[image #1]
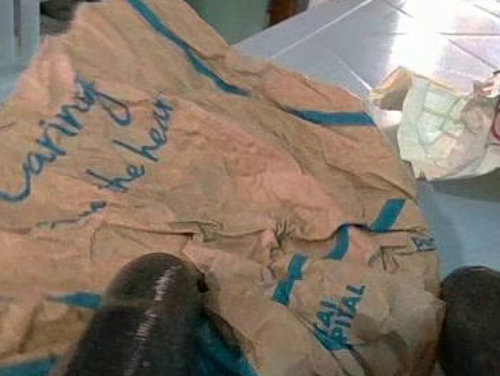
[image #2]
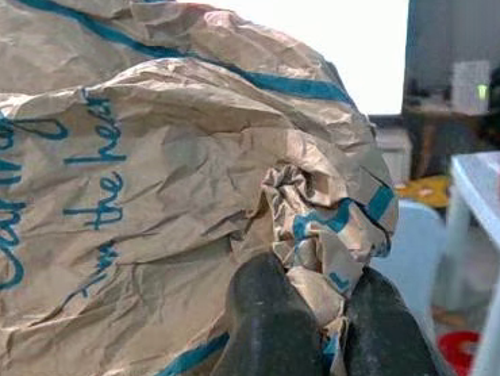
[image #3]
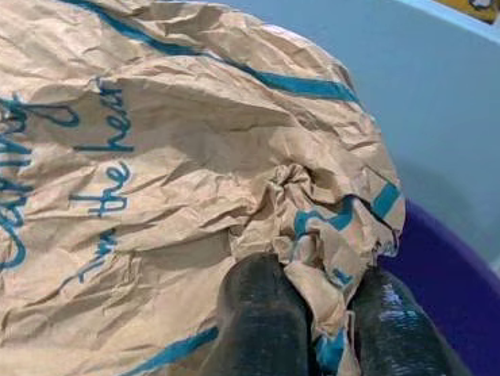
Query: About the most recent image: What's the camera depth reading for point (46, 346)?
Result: 0.117 metres
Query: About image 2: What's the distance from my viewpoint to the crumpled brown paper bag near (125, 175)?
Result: 0.124 metres
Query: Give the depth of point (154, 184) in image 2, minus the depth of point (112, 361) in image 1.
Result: 0.057 metres
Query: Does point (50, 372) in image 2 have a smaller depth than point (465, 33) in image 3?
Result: yes
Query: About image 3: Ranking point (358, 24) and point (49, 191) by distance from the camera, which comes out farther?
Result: point (358, 24)
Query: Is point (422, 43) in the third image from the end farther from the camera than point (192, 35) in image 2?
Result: yes
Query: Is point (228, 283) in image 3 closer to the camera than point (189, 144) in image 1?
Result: yes
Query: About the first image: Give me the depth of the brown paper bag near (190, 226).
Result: 0.123 metres
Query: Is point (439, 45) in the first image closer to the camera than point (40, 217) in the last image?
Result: no
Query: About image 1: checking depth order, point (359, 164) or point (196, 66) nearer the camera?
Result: point (359, 164)
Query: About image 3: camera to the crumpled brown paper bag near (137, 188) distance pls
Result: 0.133 metres
